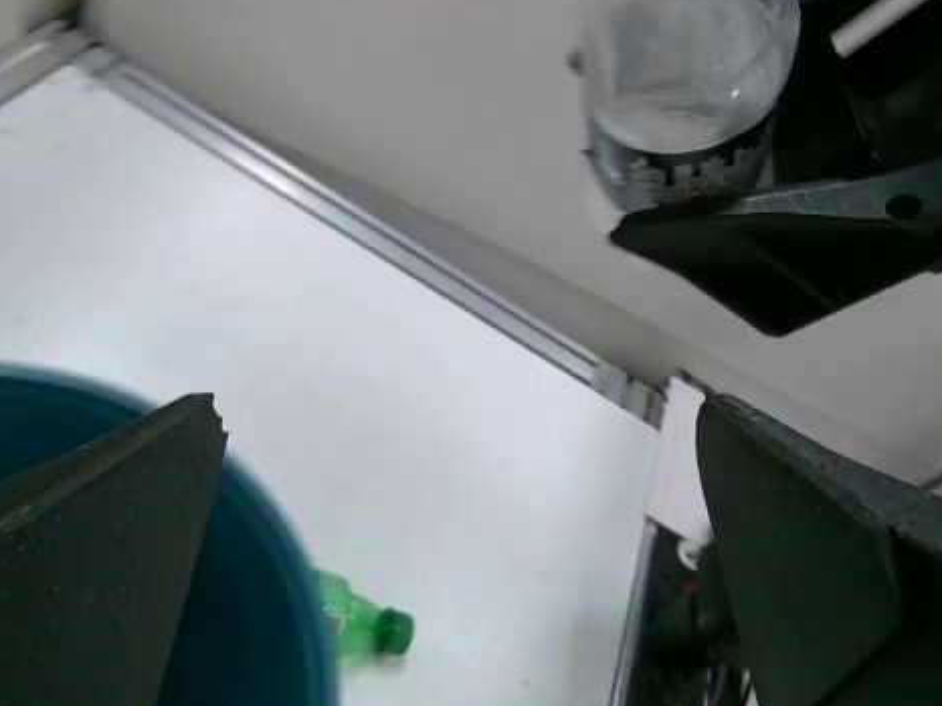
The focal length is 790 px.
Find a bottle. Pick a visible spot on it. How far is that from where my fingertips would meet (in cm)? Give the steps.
Where the fingertips would meet: pixel (455, 409), depth ≈ 14.9 cm
Bottle: pixel (690, 9), depth ≈ 18.3 cm
Ahead = object depth − fingertip depth = 18.3 − 14.9 = 3.4 cm
Right of the fingertips ≈ 5.3 cm
Down from the fingertips ≈ -8.9 cm
Straight-line distance = √(ahead² + right² + down²) = √(3.4² + 5.3² + (-8.9)²) = 10.9 cm
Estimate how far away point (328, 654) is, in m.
0.298
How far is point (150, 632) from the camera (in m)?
0.118
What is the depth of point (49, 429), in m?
0.315
